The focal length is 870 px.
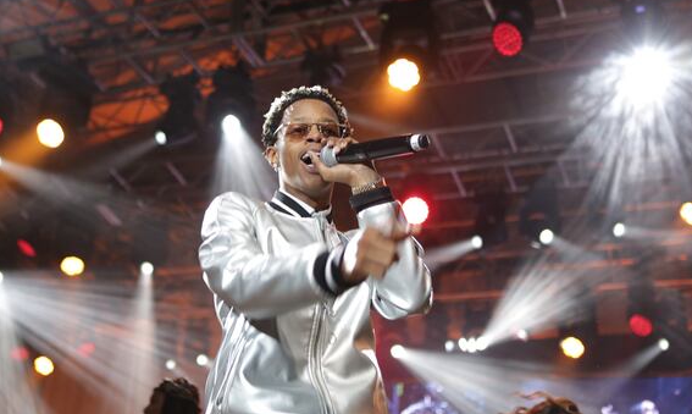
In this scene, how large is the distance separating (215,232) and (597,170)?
26.7 ft

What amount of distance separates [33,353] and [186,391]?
854 cm

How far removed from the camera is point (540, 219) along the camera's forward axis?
956 cm

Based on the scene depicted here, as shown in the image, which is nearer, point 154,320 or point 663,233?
point 663,233

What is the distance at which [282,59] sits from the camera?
8161 mm

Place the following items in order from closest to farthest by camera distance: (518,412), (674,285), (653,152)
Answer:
(518,412), (653,152), (674,285)

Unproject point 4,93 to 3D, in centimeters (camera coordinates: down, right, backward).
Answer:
(-110, -333, -846)

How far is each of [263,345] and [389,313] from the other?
44cm

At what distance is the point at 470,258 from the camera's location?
11.2 m

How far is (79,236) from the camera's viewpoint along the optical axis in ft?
35.7

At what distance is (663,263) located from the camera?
11.2 m

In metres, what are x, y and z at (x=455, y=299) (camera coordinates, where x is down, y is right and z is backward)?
(1.35, 1.59, -12.63)

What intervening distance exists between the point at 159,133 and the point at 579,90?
14.2ft

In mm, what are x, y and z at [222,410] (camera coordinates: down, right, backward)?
(469, -284, -2002)

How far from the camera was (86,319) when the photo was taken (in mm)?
12697

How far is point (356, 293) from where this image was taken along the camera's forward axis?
222 centimetres

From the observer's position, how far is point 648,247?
10391 millimetres

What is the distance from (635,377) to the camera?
10448 mm

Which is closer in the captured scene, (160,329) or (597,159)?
(597,159)

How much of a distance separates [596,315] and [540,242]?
210 cm

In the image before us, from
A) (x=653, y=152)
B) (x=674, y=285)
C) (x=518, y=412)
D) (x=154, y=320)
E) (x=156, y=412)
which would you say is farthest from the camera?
(x=154, y=320)

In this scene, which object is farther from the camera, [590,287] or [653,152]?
[590,287]

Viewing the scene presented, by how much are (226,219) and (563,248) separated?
344 inches
